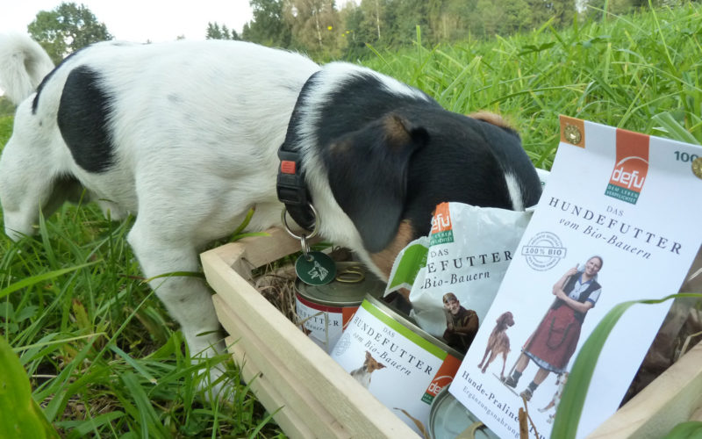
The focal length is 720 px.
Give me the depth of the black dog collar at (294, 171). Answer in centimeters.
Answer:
61.2 centimeters or so.
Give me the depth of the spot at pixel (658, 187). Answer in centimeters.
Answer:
42.5 centimeters or so.
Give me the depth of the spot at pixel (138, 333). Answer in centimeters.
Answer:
74.3 centimeters or so.
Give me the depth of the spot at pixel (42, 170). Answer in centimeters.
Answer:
86.6 centimeters or so.
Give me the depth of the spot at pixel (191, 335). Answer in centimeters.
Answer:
70.8 centimeters or so.
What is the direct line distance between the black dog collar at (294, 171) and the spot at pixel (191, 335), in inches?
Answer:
That's roughly 8.4 inches.
